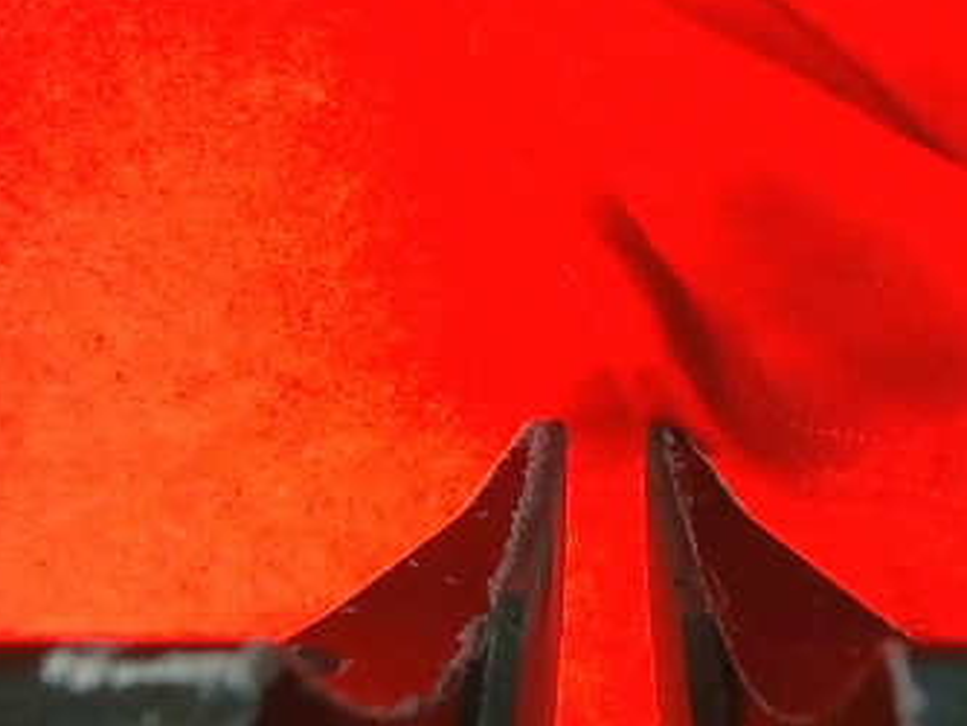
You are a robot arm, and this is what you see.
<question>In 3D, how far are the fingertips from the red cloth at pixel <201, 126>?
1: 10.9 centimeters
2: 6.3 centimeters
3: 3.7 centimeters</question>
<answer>2: 6.3 centimeters</answer>
